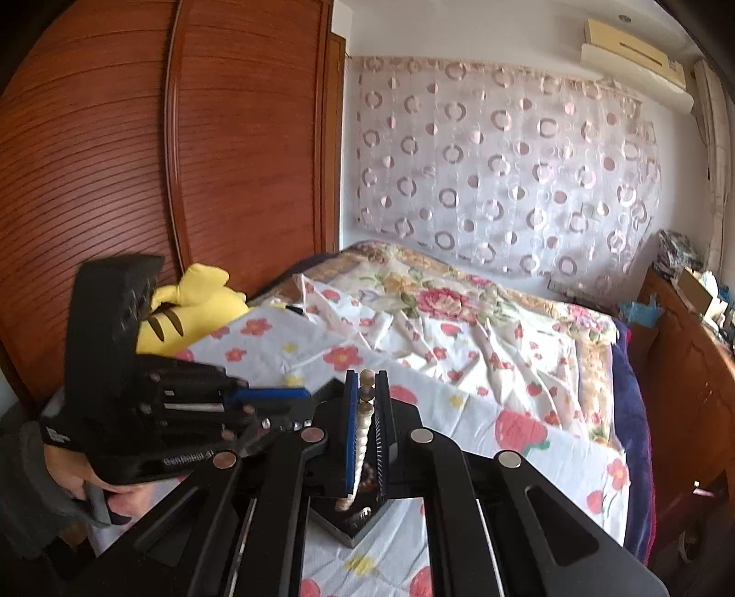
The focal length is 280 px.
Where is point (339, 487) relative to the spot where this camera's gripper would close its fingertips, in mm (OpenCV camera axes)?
(-8, 8, -68)

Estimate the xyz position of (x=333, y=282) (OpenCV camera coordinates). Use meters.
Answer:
(-0.128, -0.106, 1.097)

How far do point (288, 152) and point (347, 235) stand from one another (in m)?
1.391

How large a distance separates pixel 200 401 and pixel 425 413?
263 mm

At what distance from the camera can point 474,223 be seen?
5.992 ft

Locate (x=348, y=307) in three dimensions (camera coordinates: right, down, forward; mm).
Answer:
(-62, -7, 984)

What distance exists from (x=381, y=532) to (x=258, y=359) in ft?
0.973

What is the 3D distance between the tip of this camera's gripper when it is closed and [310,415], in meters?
0.069

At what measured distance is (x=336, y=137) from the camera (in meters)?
1.888

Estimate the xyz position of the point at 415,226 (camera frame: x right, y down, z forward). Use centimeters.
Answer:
(37.3, -63.1, 206.2)

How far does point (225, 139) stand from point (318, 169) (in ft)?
1.685

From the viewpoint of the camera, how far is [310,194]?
1212 millimetres

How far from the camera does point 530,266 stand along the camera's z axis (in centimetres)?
174.1

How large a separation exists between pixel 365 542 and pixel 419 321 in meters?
0.800

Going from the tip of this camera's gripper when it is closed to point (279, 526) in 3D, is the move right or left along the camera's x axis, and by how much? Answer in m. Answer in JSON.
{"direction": "left", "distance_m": 0.018}

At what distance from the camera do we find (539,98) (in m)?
1.159

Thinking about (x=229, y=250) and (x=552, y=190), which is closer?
(x=229, y=250)

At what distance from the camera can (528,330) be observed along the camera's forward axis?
918mm

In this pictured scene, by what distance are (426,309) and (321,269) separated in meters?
0.482

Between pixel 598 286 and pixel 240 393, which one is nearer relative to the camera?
pixel 240 393

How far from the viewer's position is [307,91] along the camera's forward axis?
3.031 ft

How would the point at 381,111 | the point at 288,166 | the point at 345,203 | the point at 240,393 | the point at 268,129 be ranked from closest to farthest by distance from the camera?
1. the point at 240,393
2. the point at 268,129
3. the point at 288,166
4. the point at 381,111
5. the point at 345,203

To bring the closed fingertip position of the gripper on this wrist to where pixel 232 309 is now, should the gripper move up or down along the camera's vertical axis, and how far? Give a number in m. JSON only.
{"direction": "up", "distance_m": 0.037}

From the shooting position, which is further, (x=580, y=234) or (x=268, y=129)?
(x=580, y=234)

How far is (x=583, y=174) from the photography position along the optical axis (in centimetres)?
125.2

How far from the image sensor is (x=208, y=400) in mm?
159

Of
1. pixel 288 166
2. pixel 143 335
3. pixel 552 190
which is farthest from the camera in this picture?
pixel 552 190
